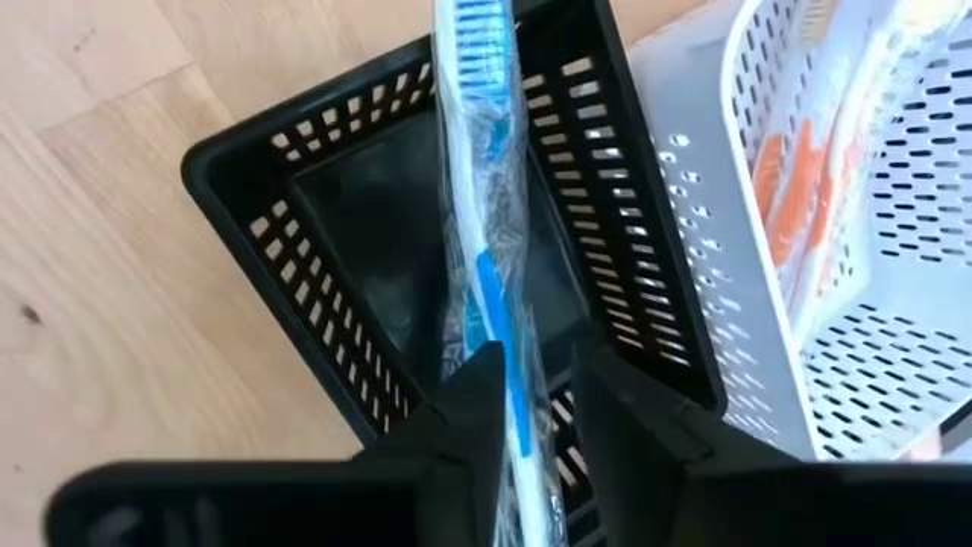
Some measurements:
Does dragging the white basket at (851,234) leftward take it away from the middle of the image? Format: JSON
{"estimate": "no"}
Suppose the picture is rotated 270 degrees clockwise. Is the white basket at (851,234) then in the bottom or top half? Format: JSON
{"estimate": "top"}
